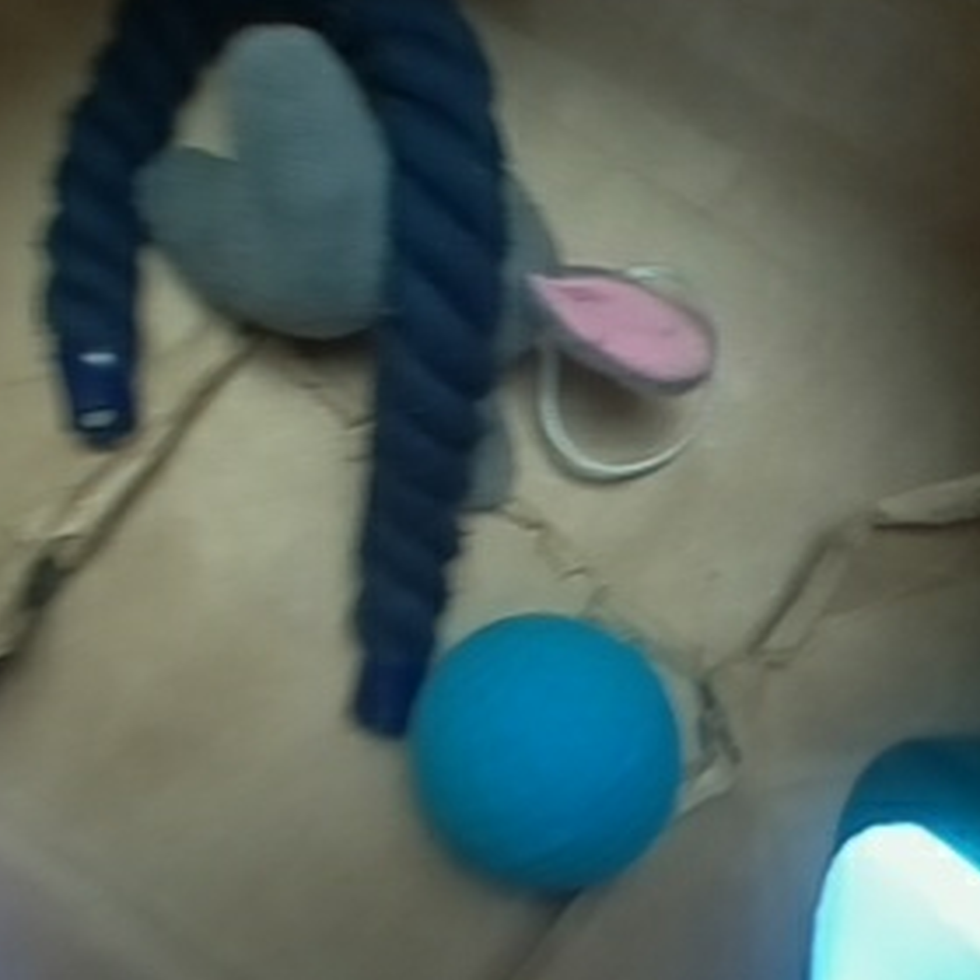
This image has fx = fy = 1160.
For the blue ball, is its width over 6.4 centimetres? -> nope
